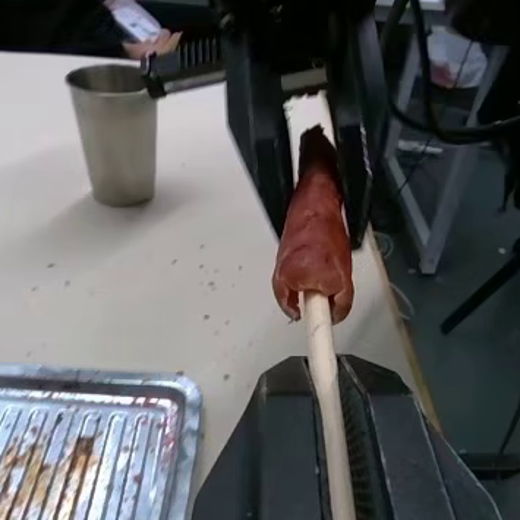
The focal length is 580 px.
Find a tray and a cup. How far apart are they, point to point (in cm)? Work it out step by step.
Tray: at (84, 454), depth: about 25.1 cm
Cup: at (116, 112), depth: about 38.7 cm
Difference in the image plane: about 20.5 cm
Depth difference = 38.7 - 25.1 = 13.6 cm
Straight-line distance = sqrt(difference in the image plane^2 + depth difference^2) = sqrt(20.5^2 + 13.6^2) = 24.6 cm
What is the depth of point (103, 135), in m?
0.40
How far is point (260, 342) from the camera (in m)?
0.32
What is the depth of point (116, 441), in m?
0.26
